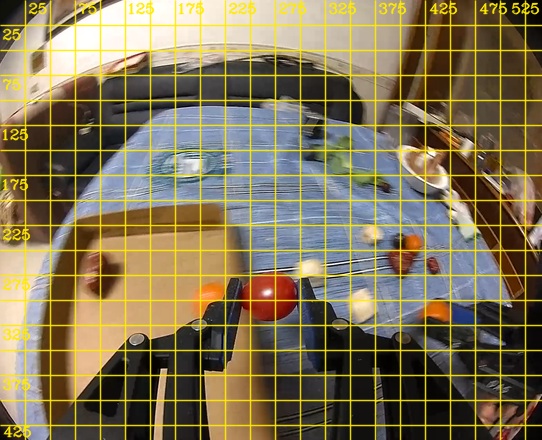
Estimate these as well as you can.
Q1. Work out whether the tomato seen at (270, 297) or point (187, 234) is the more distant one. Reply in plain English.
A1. Point (187, 234) is farther.

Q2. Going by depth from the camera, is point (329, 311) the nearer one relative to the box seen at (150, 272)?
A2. Yes

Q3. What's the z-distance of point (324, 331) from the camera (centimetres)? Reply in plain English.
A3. Somewhere near 7.5 centimeters.

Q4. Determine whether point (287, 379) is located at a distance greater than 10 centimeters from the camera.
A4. Yes

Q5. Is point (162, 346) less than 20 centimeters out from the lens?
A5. Yes

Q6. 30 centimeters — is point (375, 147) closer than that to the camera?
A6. No

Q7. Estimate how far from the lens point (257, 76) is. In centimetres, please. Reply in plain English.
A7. Somewhere near 105.7 centimeters.

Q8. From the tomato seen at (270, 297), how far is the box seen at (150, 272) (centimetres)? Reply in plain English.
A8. Roughly 15.9 centimeters in a straight line.

